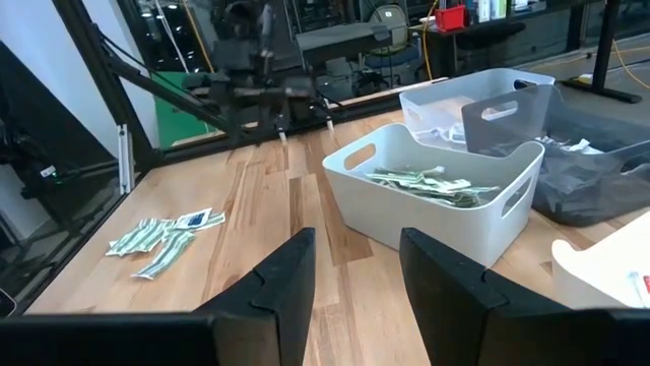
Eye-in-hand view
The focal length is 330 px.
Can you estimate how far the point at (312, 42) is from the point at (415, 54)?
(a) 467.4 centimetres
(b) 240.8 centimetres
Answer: b
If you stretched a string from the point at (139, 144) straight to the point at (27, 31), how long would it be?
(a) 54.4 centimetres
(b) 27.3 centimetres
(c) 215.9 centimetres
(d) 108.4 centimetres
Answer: c
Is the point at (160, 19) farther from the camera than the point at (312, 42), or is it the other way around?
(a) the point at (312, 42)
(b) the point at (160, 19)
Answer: b
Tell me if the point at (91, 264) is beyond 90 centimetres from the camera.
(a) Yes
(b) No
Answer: b
